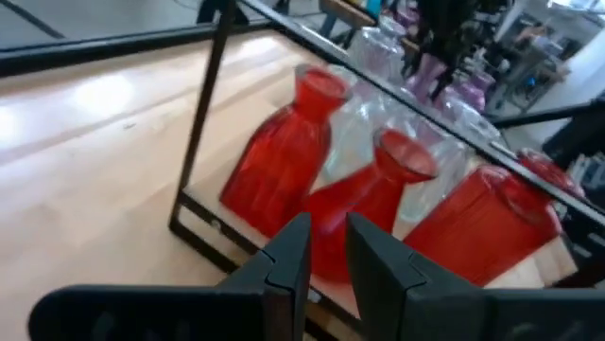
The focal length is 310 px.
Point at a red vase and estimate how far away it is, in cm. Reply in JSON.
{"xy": [276, 170], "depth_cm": 19.8}
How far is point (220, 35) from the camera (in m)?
0.151
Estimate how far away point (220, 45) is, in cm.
15.5
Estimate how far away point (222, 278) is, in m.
0.233
